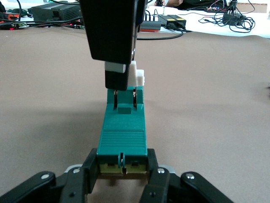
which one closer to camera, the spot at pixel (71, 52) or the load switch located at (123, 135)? the load switch located at (123, 135)
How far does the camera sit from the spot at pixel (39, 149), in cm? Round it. 17 centimeters
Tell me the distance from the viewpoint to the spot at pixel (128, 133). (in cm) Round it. 15 centimeters
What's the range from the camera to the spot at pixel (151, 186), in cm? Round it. 9 centimeters
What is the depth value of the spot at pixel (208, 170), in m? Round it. 0.16 meters
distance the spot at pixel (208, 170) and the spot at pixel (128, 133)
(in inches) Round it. 3 inches
